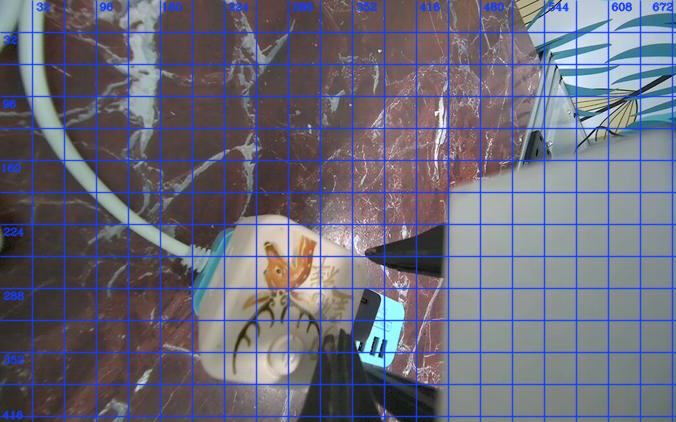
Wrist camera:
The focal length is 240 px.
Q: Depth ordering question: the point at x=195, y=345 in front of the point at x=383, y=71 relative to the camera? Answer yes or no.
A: yes
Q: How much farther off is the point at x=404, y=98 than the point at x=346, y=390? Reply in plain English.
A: The point at x=404, y=98 is more remote from the camera than the point at x=346, y=390 by 7.9 inches.
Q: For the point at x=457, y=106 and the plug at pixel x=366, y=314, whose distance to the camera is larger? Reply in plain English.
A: Of the point at x=457, y=106 and the plug at pixel x=366, y=314, the more remote from the camera is the point at x=457, y=106.
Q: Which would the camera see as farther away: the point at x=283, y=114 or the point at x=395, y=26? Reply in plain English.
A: Comparing how far the point at x=283, y=114 and the point at x=395, y=26 are from the camera, the farther is the point at x=395, y=26.
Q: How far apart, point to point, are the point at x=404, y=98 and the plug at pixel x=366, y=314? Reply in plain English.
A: The vector from the point at x=404, y=98 to the plug at pixel x=366, y=314 has a length of 8.8 inches.
